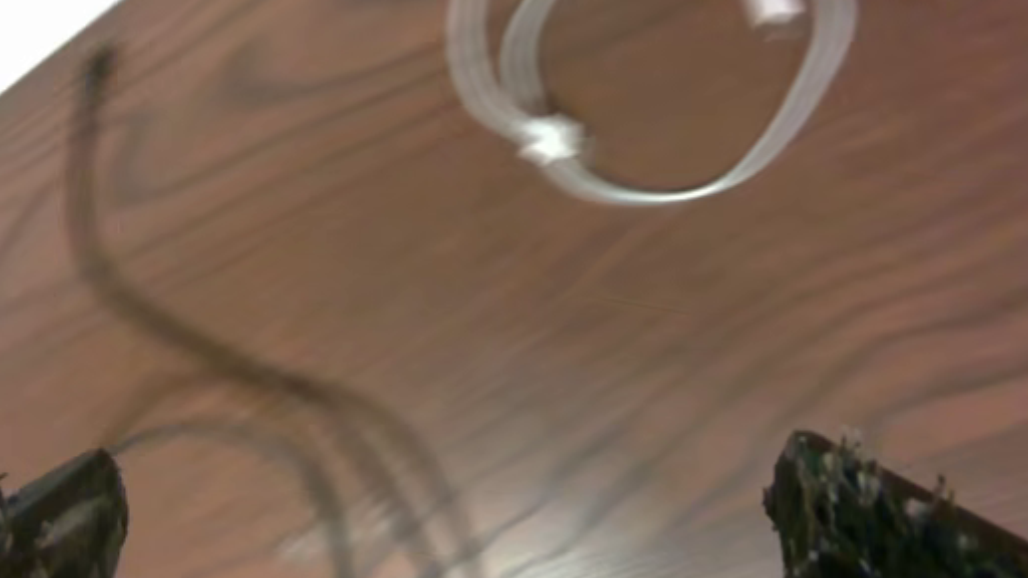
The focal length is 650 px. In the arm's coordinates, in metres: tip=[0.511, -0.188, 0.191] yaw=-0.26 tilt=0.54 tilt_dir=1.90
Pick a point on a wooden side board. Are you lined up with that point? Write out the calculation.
Wooden side board: pixel (602, 349)
Spot straight below the gripper: (576, 359)
Offset right in the image ≈ 0.010 m
Offset up in the image ≈ 0.004 m
Image right, in the arm's axes = (cos(yaw), sin(yaw)) = (cos(-0.26), sin(-0.26)) = (0.966, -0.257)
Image up, in the arm's axes = (-sin(yaw), cos(yaw)) = (0.257, 0.966)
Move = offset right * image right + offset up * image up = 0.010 * (0.966, -0.257) + 0.004 * (0.257, 0.966) = (0.011, 0.001) m
Goal = tip + move = (0.511, -0.188) + (0.011, 0.001) = (0.522, -0.187) m
Length of the move = sqrt(0.011^2 + 0.001^2) = 0.011 m
Lined up (within 0.02 m)? 0.011 < 0.02, so yes
